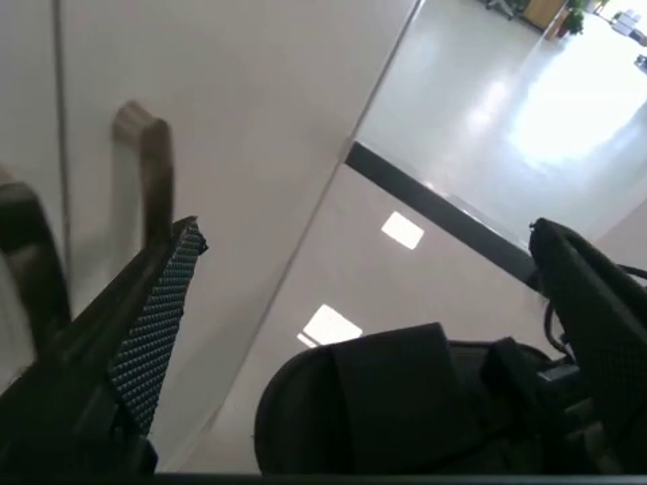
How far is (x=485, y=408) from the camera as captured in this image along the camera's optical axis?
0.267 m

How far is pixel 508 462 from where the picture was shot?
248 millimetres

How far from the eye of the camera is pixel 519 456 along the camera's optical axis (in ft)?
0.819

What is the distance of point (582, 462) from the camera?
0.244 meters

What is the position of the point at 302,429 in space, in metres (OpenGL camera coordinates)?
(-0.012, -0.109, -0.256)

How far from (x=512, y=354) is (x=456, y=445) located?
0.074m

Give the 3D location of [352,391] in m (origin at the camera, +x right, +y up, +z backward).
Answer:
(0.017, -0.088, -0.260)

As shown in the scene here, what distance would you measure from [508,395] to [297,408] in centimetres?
13.4

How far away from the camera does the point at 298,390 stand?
269mm

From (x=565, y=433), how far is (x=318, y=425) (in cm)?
14.1

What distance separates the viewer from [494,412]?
26.5 centimetres

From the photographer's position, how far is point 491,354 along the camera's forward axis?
0.977ft

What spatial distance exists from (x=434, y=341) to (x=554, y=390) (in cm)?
7.4

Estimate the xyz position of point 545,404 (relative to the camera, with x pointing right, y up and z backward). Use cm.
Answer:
(13.1, -9.6, -25.5)

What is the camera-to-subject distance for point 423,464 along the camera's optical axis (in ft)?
0.795

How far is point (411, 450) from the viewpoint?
24.4 centimetres
